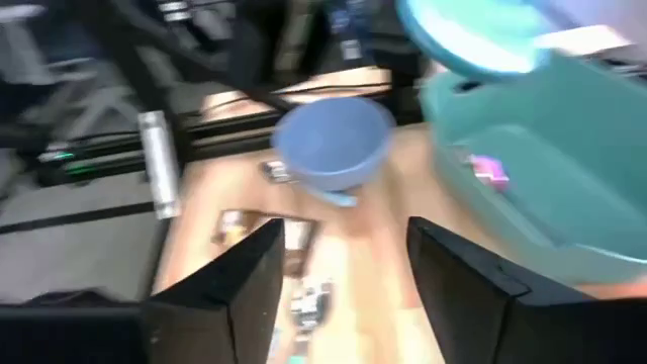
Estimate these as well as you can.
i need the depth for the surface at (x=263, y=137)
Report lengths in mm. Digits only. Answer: 536
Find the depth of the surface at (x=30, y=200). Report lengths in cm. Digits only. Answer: 184.2
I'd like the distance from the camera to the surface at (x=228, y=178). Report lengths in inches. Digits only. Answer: 19.9
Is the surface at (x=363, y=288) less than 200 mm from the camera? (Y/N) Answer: N
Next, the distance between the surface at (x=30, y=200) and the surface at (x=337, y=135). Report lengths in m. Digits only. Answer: 2.160
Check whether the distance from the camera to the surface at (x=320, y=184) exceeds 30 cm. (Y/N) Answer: Y
